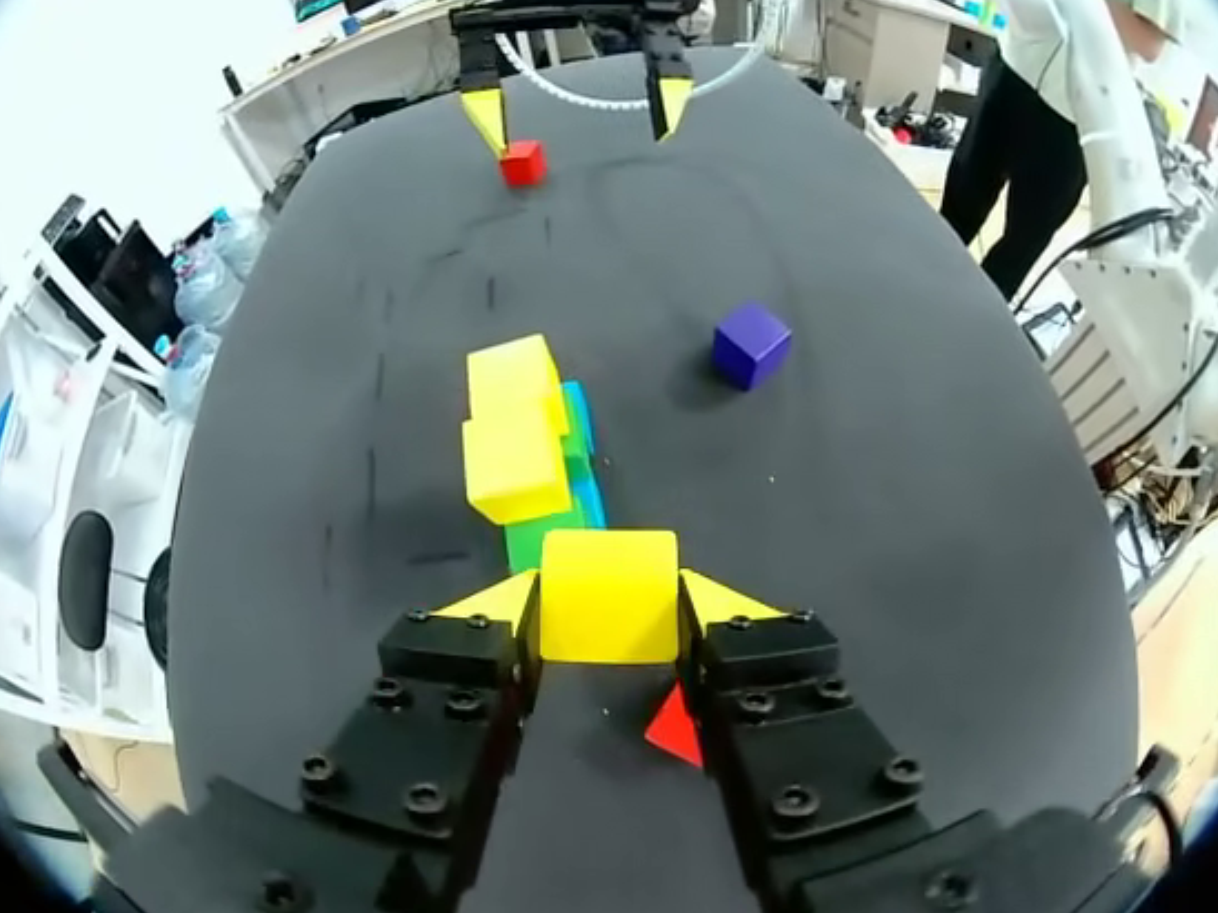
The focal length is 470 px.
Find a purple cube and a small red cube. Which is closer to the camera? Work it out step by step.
Purple cube: at (752, 338), depth: about 23.7 cm
Small red cube: at (525, 167), depth: about 36.8 cm
Depths: 23.7 < 36.8
Closer: purple cube
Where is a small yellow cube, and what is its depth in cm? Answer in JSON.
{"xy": [510, 376], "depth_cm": 16.8}
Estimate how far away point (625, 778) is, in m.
0.162
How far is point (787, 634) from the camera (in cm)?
7.1
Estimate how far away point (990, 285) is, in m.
0.274
